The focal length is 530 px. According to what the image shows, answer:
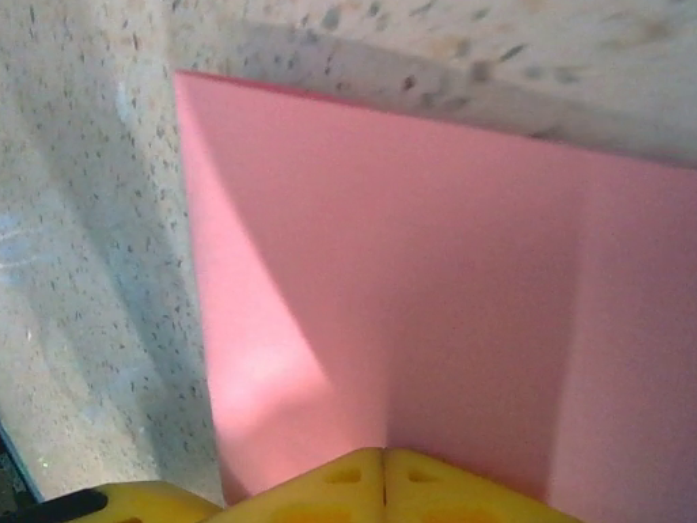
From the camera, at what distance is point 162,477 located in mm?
185

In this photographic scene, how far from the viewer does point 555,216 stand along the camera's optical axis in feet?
0.208

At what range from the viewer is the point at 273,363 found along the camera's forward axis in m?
0.114

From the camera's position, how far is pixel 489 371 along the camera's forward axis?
0.247 ft

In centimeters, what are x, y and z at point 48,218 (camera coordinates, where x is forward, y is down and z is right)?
(21.3, -1.7, -11.6)

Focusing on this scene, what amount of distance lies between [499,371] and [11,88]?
0.218 meters

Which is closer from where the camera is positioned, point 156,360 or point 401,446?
point 401,446

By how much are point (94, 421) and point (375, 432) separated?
17.9 cm

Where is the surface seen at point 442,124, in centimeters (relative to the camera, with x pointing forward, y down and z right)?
(7.2, -1.9, 1.3)

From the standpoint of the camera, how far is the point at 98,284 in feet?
0.615

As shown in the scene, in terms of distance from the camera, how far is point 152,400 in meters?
0.175

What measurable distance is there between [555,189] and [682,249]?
0.015 metres

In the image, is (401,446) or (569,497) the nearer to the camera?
(569,497)

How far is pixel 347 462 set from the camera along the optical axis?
0.271 ft

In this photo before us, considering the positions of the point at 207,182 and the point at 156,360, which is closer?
the point at 207,182

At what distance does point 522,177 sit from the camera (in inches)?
2.57

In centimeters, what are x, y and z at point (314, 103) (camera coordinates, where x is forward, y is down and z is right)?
(8.7, -2.5, -0.5)

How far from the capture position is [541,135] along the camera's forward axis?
0.064m

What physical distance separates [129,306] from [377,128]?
0.400ft

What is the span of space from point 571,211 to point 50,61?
17.5cm

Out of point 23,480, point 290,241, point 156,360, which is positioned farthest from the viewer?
point 23,480

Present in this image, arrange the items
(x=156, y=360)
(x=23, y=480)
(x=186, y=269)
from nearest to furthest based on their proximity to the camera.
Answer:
(x=186, y=269) → (x=156, y=360) → (x=23, y=480)
